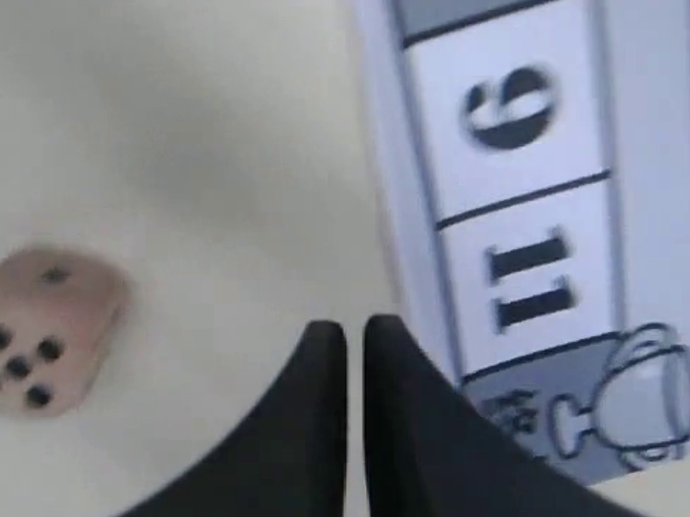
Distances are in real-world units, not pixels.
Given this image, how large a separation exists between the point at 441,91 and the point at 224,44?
0.176ft

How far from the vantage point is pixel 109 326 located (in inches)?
6.98

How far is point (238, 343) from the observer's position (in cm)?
19.4

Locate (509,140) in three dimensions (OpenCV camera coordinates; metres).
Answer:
(0.041, -0.030, 0.177)

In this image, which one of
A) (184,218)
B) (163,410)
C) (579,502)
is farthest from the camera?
(163,410)

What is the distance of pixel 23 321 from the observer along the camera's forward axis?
15.8 centimetres

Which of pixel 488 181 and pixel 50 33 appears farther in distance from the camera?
pixel 488 181

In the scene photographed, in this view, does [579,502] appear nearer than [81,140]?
Yes

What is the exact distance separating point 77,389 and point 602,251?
13.9 cm

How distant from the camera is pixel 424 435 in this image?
3.14 inches

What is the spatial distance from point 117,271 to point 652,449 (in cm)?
16.2

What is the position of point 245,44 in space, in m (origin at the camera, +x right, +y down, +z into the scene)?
(-0.023, -0.050, 0.162)

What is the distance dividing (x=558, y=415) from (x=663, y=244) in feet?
0.19

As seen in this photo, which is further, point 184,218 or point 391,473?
point 184,218

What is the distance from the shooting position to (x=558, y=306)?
7.72 inches

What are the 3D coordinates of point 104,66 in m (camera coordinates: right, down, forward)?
(-0.056, -0.045, 0.162)

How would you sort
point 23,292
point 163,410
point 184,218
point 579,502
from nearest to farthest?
point 579,502 < point 23,292 < point 184,218 < point 163,410

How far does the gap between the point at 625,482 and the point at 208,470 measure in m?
0.18

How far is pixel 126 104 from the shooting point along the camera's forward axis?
0.17 m

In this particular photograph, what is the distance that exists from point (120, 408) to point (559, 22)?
153 mm

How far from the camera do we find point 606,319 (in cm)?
19.9

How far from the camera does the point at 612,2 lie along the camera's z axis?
165 mm

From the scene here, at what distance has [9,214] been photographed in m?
0.17
